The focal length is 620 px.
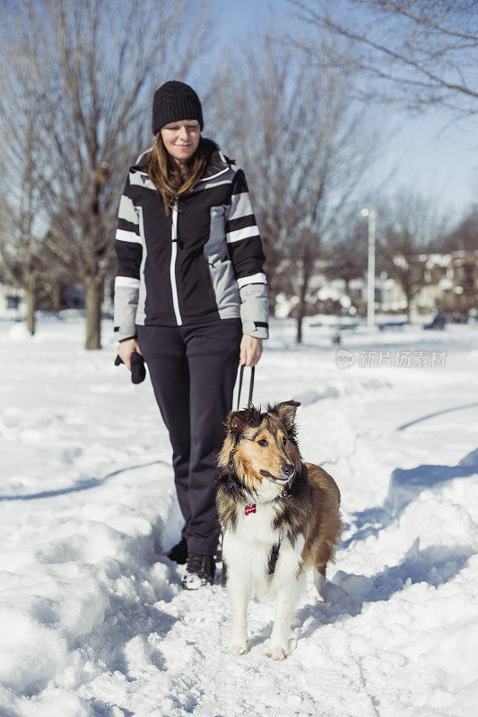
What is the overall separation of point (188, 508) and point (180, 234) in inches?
66.5

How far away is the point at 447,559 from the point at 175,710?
6.44 ft

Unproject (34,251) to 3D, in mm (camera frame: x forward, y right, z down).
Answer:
(21984, -7230, -3790)

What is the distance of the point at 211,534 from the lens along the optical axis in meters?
3.68

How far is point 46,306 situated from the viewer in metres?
55.7

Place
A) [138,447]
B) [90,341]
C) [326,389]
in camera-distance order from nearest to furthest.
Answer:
[138,447] < [326,389] < [90,341]

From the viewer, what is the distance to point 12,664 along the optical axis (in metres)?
2.29

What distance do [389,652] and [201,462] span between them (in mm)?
1424

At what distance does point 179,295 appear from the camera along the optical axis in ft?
11.3

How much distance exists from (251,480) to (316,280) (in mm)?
62440

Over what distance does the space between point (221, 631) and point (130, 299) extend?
1882mm

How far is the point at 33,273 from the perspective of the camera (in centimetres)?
2703

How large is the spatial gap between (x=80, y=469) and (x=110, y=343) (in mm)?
15853

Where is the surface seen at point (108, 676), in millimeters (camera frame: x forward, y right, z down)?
(2516, -526, 1286)

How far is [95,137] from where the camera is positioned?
1630 centimetres

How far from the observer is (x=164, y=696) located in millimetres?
2428

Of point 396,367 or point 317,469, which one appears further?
point 396,367

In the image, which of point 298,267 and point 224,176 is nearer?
point 224,176

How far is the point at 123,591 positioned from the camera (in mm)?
3221

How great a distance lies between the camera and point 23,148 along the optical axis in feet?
54.0

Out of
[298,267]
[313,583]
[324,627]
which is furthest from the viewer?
[298,267]

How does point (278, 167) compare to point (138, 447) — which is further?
point (278, 167)

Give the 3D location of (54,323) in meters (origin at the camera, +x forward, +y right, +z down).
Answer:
(40.28, -11.97, -2.30)
